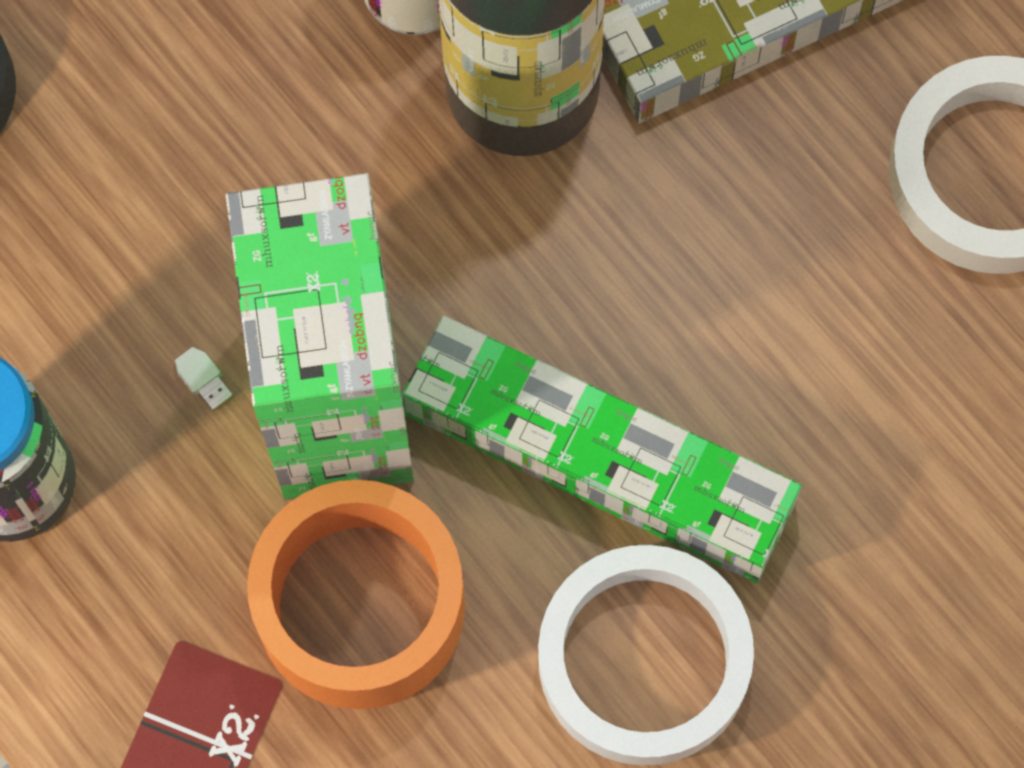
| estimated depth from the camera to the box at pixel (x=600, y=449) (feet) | 4.5 |
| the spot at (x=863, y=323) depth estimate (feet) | 4.7 |
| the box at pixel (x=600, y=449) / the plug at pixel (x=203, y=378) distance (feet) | 0.6 |
